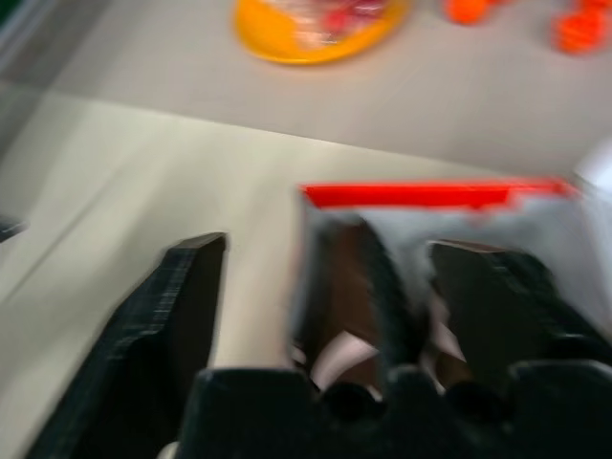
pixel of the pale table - (154,172)
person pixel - not in this picture
